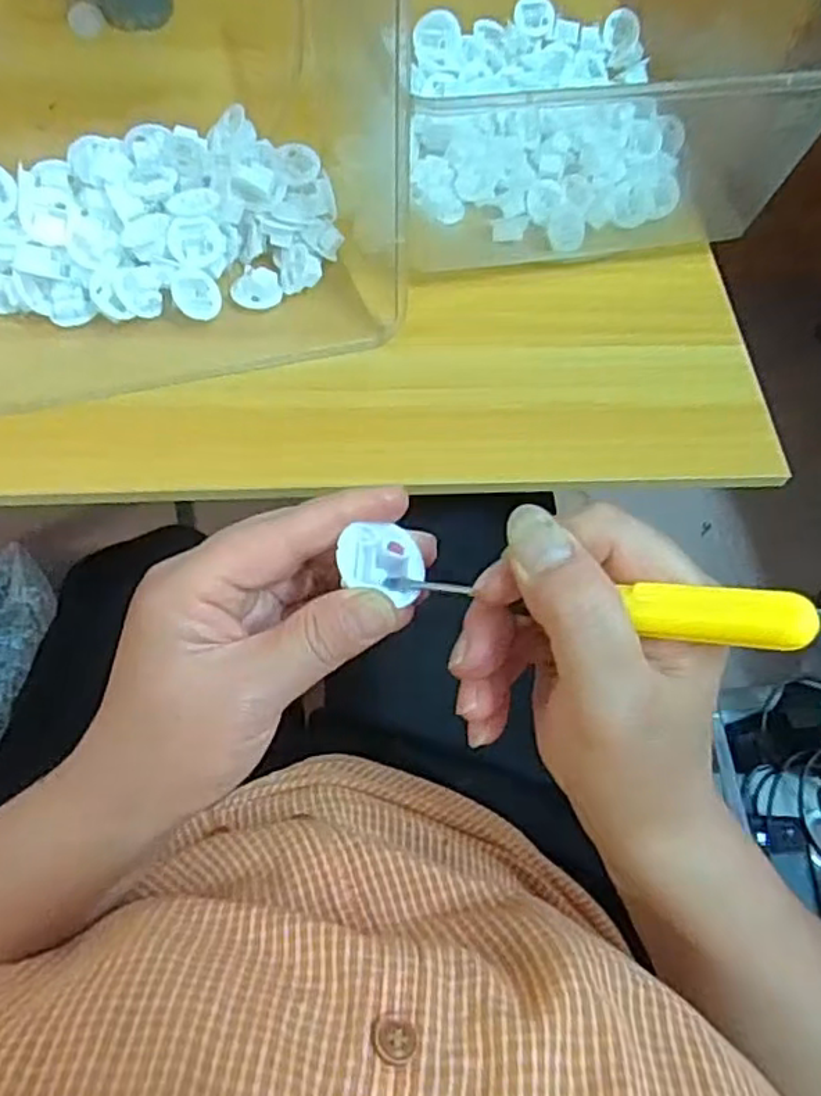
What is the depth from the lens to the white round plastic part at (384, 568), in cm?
27.5
